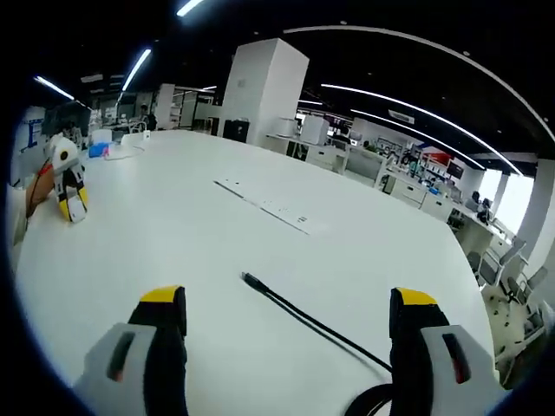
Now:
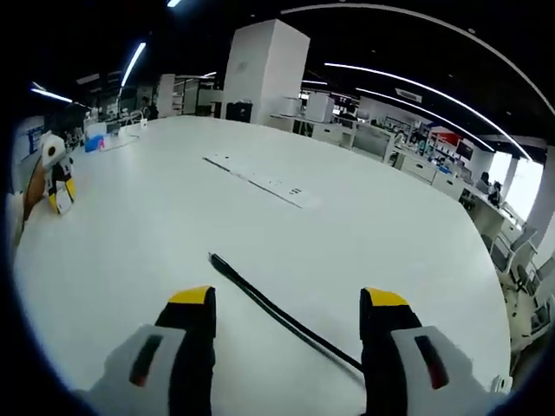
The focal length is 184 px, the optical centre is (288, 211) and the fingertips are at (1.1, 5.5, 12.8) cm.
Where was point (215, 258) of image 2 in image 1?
[248, 276]
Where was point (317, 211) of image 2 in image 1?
[322, 238]
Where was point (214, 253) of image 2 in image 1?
[247, 272]
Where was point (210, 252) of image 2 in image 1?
[243, 272]
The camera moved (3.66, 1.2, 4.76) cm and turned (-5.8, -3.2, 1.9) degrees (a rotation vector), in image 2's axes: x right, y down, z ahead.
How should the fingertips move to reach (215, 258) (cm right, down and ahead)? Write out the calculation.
Match in image 1: (248, 276)
Lens distortion: too large to triangulate
Depth ≈ 15.6 cm
Right of the camera ≈ -6.7 cm
Down from the camera ≈ 4.4 cm
From the fingertips = (right, down, depth) - fingertips = (-6.7, 4.4, 15.6) - (1.1, 5.5, 12.8) = (-7.8, -1.1, 2.8) cm
Would the fingertips close on that exact spot? no
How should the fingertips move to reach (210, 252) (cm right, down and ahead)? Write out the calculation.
Match in image 1: (243, 272)
Lens distortion: small
With the camera's turn undone = (243, 272) rotated by (5.8, 3.2, -1.9) degrees = (257, 253)
Disparity in x = 257 - 210 = 47 px
Pixels from centre = 257 - 288 = -31 px
Depth = (focal length · move right - pixels from centre · move ahead) / disparity = (184 · 3.66 - (-31) · 4.76) / 47 = (673.44 - (-147.56)) / 47 = 821 / 47 = 17.5 cm
Right of the camera ≈ -8.1 cm
Down from the camera ≈ 4.3 cm
From the fingertips = (right, down, depth) - fingertips = (-8.1, 4.3, 17.5) - (1.1, 5.5, 12.8) = (-9.2, -1.2, 4.7) cm
Would the fingertips close on that exact spot? no
